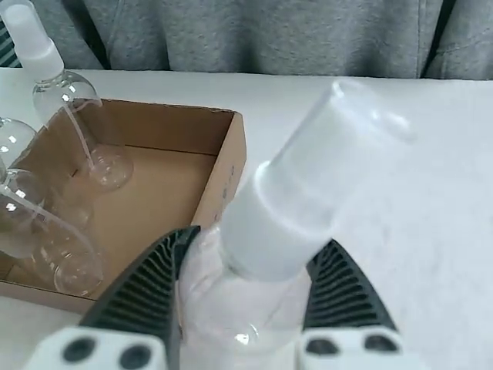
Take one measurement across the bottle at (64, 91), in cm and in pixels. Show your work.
Physical size ≈ 3.9 cm
Edge pixels: (37, 110), (84, 78)
Size in pixels = √((84 − 37)² + (110 − 78)²) = 57 px
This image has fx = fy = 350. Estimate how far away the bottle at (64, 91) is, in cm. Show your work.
Distance = focal length × physical size / size in pixels = 350 × 3.9 / 57 = 23.9 cm
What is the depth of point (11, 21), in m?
0.194
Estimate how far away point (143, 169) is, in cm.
32.2
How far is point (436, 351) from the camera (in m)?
0.203
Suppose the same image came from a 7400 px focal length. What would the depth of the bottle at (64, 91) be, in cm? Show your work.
Distance = focal length × physical size / size in pixels = 7400 × 3.9 / 57 = 506.3 cm
